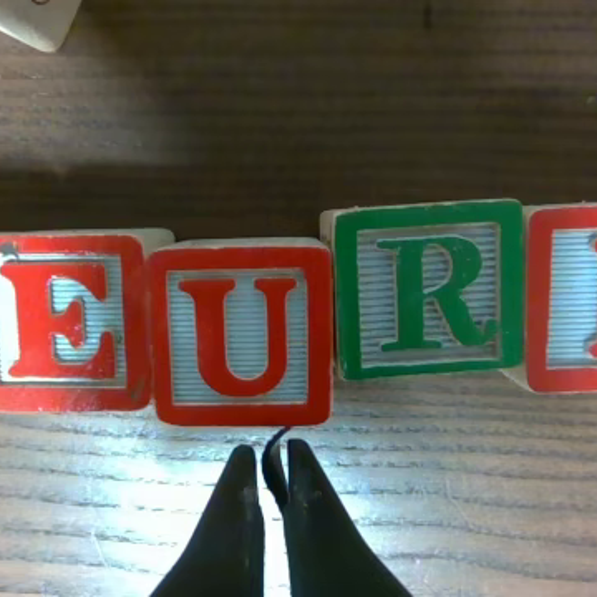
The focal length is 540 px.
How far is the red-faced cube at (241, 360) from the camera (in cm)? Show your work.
Actual size ≈ 3.1 cm
Edge pixels: (239, 241), (243, 425)
Size in pixels = √((243 − 239)² + (425 − 241)²) = 184 px
Distance from the camera = focal length × actual size ÷ size in pixels = 540 × 3.1 ÷ 184 = 9.1 cm
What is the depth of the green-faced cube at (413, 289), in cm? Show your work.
Actual size ≈ 2.9 cm
Edge pixels: (337, 295), (522, 281)
Size in pixels = √((522 − 337)² + (295 − 281)²) = 186 px
Distance from the camera = focal length × actual size ÷ size in pixels = 540 × 2.9 ÷ 186 = 8.4 cm
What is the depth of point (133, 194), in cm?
11.6
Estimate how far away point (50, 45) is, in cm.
10.8
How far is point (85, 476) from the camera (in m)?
0.125
